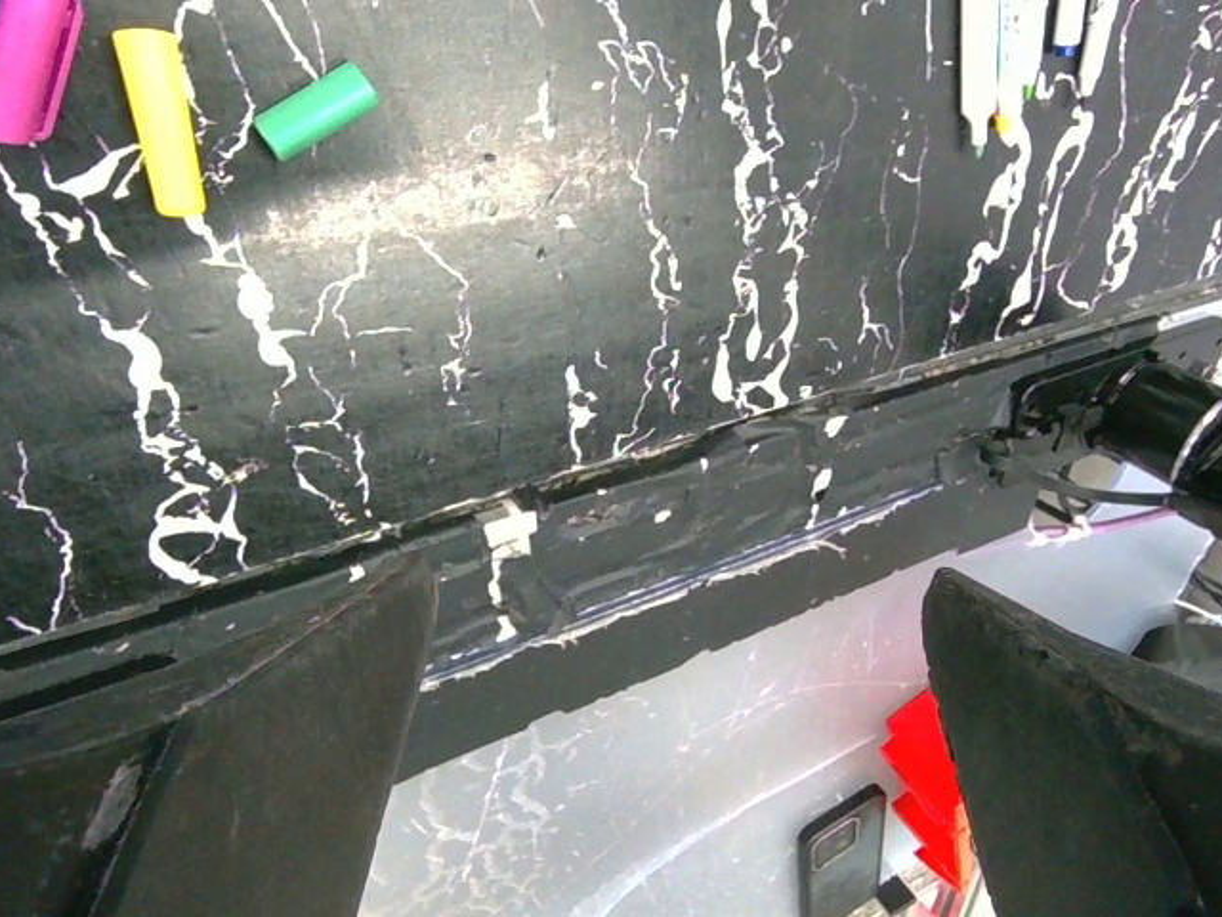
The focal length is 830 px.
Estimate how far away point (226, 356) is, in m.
0.238
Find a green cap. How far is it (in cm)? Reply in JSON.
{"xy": [337, 100], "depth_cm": 21.3}
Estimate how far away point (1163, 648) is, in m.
0.739
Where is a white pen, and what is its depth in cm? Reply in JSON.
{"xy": [976, 42], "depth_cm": 31.7}
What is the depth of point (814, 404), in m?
0.379
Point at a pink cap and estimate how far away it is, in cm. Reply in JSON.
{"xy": [33, 42], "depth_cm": 17.7}
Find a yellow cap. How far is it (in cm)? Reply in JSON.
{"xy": [144, 46], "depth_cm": 18.6}
